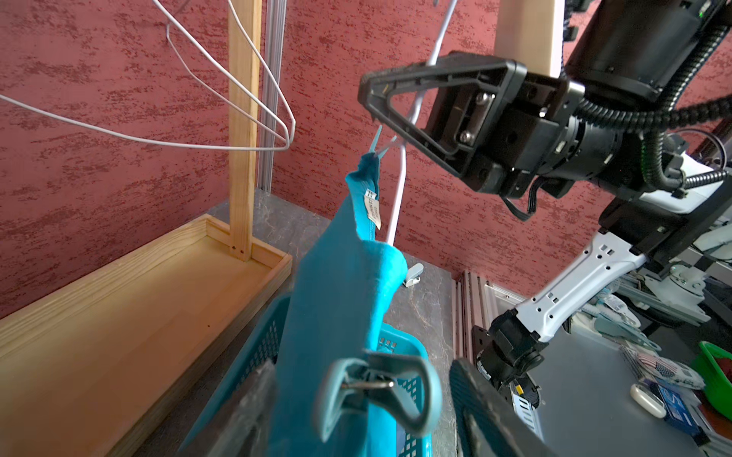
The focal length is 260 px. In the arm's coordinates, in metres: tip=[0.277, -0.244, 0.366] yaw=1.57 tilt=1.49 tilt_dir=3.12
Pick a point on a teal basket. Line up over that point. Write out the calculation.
Teal basket: pixel (260, 348)
Spot straight below the gripper: (363, 372)
Offset right in the image: about -0.084 m
Offset up in the image: about 0.172 m
Image right, in the arm's axes = (cos(yaw), sin(yaw)) = (cos(1.57), sin(1.57)) = (0.001, 1.000)
Image up, in the arm's axes = (-sin(yaw), cos(yaw)) = (-1.000, 0.001)
Move = offset right * image right + offset up * image up = -0.084 * (0.001, 1.000) + 0.172 * (-1.000, 0.001) = (-0.172, -0.084) m
New position = tip + move = (0.277, -0.244) + (-0.172, -0.084) = (0.105, -0.328) m
Length of the move = sqrt((-0.172)^2 + (-0.084)^2) = 0.191 m
Lined up already (within 0.02 m)? 0.191 >= 0.02, so no
